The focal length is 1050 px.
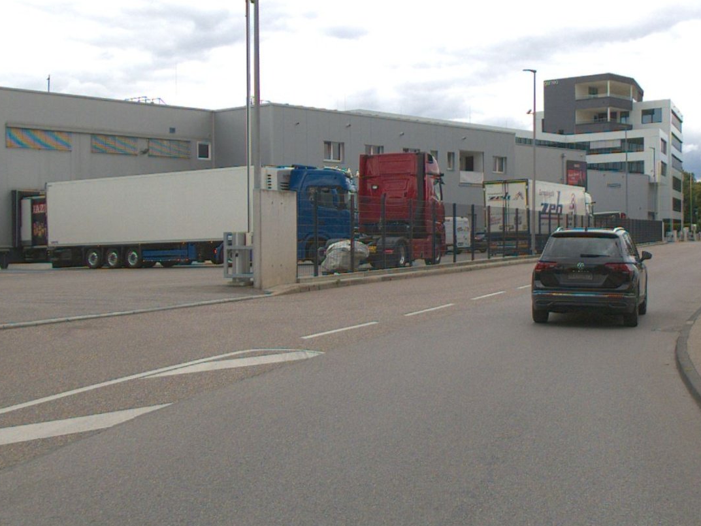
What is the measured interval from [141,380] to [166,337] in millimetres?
3947

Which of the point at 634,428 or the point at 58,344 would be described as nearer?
the point at 634,428

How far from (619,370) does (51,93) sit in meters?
58.8

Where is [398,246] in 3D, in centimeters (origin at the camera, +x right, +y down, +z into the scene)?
(152, -48, 3303)

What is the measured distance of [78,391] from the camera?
9.93 metres

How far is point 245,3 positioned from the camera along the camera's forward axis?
967 inches

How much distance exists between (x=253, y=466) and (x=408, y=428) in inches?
63.6

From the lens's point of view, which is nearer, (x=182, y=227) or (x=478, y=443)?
(x=478, y=443)

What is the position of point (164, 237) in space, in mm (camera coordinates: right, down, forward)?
(-8252, -1073, 47201)

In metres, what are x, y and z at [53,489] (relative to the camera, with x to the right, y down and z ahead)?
(-1.74, 1.27, 6.33)

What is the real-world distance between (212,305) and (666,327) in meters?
8.59

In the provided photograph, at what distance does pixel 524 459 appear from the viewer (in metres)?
7.14

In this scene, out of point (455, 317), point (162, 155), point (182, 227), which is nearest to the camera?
point (455, 317)

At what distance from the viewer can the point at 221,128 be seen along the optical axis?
244 feet

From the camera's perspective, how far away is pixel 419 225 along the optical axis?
3473cm

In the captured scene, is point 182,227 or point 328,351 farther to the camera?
point 182,227

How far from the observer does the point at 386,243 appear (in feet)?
105

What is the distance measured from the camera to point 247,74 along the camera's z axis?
24563 mm

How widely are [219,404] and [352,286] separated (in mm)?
17938

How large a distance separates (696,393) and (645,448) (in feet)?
8.91

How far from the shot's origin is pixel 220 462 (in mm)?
7029

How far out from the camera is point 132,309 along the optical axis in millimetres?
18722

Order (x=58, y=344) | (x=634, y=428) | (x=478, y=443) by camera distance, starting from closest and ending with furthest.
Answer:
(x=478, y=443) < (x=634, y=428) < (x=58, y=344)
